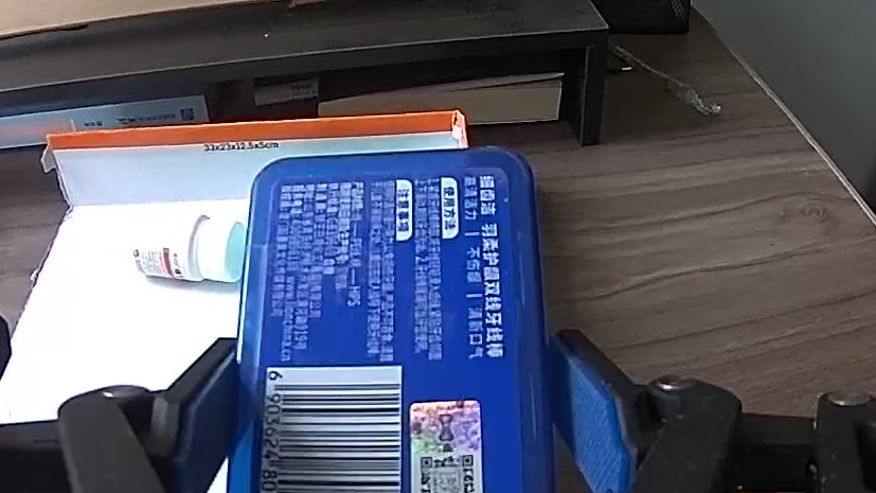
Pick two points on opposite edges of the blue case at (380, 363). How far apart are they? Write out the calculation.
Physical span ≈ 5.1 cm
Edge pixels: (237, 367), (548, 360)
Apparent span = √((548 − 237)² + (367 − 360)²) = 311 px
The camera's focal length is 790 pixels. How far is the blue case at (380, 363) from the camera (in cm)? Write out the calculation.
Depth = focal length × physical span ÷ apparent span = 790 × 5.1 ÷ 311 = 13.0 cm
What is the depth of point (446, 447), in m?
0.116
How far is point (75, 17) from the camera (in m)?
0.437
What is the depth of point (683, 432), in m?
0.081
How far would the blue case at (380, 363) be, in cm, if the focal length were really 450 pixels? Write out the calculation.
Depth = focal length × physical span ÷ apparent span = 450 × 5.1 ÷ 311 = 7.4 cm
